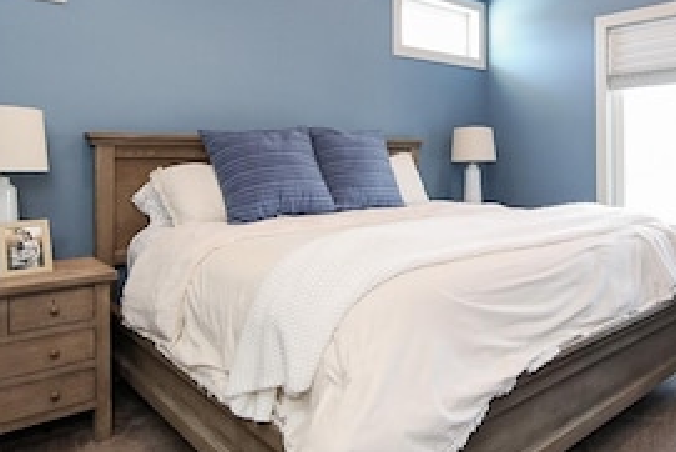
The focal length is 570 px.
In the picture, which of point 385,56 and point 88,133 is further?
point 385,56

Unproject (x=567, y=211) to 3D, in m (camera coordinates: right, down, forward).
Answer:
(1.15, -0.08, 2.64)

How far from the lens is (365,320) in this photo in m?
1.44

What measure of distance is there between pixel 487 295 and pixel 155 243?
1.56 m

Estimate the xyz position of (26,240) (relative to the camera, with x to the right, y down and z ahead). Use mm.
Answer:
(-1144, 26, 2550)

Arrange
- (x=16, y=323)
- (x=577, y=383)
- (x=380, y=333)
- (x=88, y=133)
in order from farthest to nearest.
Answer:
(x=88, y=133) → (x=16, y=323) → (x=577, y=383) → (x=380, y=333)

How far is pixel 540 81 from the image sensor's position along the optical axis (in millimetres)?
4058

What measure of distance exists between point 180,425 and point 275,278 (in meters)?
0.85

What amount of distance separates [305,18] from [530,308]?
101 inches

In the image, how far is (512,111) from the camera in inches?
169

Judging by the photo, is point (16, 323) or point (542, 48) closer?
point (16, 323)

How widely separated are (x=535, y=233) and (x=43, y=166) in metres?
1.90

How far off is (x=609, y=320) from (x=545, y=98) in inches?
99.8

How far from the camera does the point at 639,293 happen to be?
2098 mm

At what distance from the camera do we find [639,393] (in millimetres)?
2189

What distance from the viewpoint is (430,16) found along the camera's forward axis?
4255 millimetres

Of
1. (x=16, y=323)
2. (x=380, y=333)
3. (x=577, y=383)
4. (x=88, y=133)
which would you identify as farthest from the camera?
(x=88, y=133)

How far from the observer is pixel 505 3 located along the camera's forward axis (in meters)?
4.25

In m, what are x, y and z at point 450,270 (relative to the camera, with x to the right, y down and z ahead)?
(0.34, 0.12, 1.60)

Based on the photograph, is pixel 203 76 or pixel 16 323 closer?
pixel 16 323

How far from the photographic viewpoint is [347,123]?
3842mm

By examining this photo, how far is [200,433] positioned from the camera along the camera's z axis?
6.97ft

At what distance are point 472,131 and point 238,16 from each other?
5.95ft
